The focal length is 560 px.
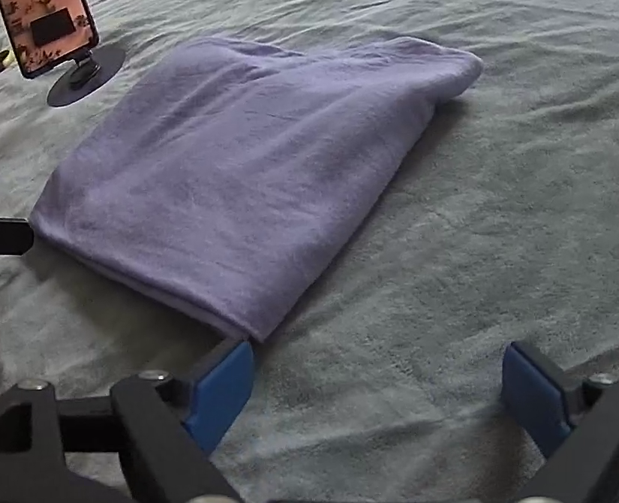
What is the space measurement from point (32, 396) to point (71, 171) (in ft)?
0.776

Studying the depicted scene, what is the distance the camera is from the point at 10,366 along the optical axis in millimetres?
228

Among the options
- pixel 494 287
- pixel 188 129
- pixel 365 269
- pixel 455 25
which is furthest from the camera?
pixel 455 25

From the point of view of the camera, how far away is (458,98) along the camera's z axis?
0.264 metres

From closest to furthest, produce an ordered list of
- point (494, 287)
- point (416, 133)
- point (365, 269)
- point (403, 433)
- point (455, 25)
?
1. point (403, 433)
2. point (494, 287)
3. point (365, 269)
4. point (416, 133)
5. point (455, 25)

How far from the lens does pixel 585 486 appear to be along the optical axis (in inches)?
2.38

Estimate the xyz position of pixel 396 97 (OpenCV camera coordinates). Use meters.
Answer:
(0.038, -0.068, 0.239)

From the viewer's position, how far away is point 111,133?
30.8 centimetres

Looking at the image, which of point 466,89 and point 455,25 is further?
point 455,25

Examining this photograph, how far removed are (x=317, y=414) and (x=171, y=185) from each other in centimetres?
13.1

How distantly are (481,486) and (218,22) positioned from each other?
417mm

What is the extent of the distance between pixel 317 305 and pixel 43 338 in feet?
0.429

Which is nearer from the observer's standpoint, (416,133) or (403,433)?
(403,433)

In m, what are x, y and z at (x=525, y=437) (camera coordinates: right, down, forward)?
(0.059, 0.053, 0.143)

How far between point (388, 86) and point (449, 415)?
0.152 metres

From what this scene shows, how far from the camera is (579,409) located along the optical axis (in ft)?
0.305

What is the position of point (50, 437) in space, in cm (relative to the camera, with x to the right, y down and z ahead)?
(-3.9, 2.8, 7.4)

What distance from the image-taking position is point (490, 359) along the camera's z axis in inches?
6.51

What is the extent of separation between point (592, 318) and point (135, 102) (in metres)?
0.274

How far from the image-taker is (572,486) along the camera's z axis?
61 millimetres

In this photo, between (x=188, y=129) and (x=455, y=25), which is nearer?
(x=188, y=129)

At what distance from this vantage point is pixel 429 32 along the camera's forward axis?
319 millimetres

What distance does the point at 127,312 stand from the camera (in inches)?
8.87
